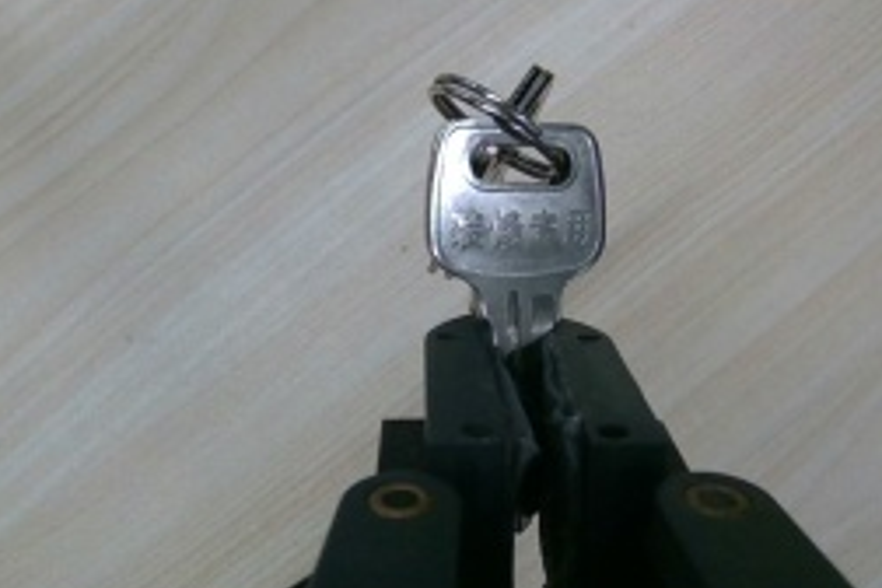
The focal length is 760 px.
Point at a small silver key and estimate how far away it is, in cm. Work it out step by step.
Location: (516, 232)
Endpoints: (428, 236), (603, 236)
Span in the image = 603 - 428 = 175 px
Actual span ≈ 2.7 cm
Depth = focal length × actual span / span in the image = 760 × 2.7 / 175 = 11.7 cm
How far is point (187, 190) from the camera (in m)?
0.204
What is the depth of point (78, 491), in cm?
19.6
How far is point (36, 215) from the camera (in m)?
0.203
